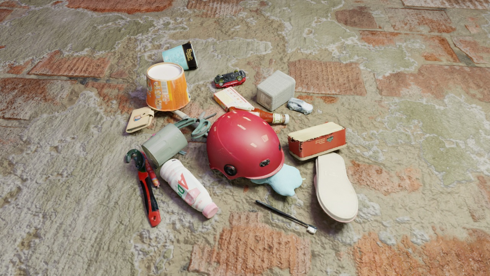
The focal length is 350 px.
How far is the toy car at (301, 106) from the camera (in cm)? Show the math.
Edge pixels: (287, 102), (312, 110)
Real size ≈ 9.2 cm
Size in pixels = √((312 - 287)² + (110 - 102)²) = 26 px
Depth = focal length · real size / size in pixels = 350 · 9.2 / 26 = 123.8 cm
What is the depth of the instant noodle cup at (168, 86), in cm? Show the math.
Edge pixels: (167, 62), (167, 111)
Real size ≈ 16.4 cm
Size in pixels = 111 - 62 = 49 px
Depth = focal length · real size / size in pixels = 350 · 16.4 / 49 = 117.1 cm
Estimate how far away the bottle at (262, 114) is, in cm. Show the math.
Edge pixels: (227, 108), (289, 121)
Real size ≈ 20.6 cm
Size in pixels = √((289 - 227)² + (121 - 108)²) = 63 px
Depth = focal length · real size / size in pixels = 350 · 20.6 / 63 = 114.4 cm
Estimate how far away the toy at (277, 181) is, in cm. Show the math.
Edge pixels: (253, 179), (292, 196)
Real size ≈ 12.1 cm
Size in pixels = √((292 - 253)² + (196 - 179)²) = 43 px
Depth = focal length · real size / size in pixels = 350 · 12.1 / 43 = 98.5 cm
